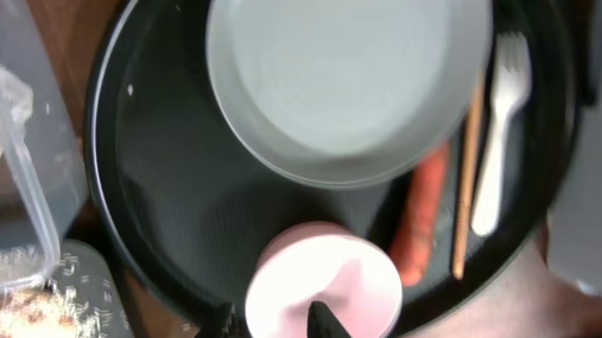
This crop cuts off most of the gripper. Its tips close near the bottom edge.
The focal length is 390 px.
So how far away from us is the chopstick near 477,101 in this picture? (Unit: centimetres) 28.7 cm
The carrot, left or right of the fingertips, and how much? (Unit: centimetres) right 10.9 cm
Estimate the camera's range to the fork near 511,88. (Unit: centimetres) 28.0 cm
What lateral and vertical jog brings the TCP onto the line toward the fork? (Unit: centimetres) right 17.2 cm, up 1.3 cm
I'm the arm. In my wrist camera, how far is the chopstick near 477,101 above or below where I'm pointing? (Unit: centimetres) up 0.3 cm
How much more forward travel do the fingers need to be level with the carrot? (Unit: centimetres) 18.3 cm
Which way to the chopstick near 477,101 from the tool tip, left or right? right
